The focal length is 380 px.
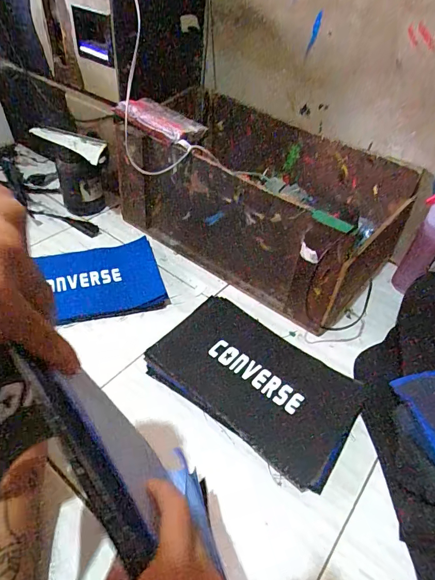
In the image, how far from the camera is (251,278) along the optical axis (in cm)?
80.2

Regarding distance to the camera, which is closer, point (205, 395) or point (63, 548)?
point (63, 548)

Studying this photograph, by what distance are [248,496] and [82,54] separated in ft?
3.252

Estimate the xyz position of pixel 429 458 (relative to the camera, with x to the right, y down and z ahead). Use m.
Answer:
(0.316, 0.251, 0.573)

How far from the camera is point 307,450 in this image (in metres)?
0.573

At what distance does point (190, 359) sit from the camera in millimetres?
661

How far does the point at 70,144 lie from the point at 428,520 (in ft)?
3.219

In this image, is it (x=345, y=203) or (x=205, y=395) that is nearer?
(x=205, y=395)

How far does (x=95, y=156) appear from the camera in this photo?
89.3 centimetres

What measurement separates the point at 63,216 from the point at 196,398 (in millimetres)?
600

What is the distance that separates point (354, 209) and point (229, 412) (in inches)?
23.17

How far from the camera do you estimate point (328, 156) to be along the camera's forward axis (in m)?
0.916

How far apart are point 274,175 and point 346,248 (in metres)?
0.368

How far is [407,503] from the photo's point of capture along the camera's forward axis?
1.797 ft

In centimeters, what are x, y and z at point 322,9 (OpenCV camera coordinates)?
(21.7, -58.3, 79.8)

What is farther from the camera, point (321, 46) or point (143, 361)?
point (321, 46)

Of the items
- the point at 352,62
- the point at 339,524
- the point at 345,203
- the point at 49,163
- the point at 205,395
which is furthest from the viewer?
the point at 49,163

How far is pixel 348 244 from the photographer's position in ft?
2.357

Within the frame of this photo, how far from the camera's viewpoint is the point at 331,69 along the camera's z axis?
2.793 ft

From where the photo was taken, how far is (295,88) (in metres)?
0.950

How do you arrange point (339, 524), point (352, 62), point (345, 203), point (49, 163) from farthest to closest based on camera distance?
point (49, 163) > point (345, 203) > point (352, 62) > point (339, 524)

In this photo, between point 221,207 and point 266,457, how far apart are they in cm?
47.3

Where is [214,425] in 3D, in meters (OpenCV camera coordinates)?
(-0.005, 0.211, 0.598)
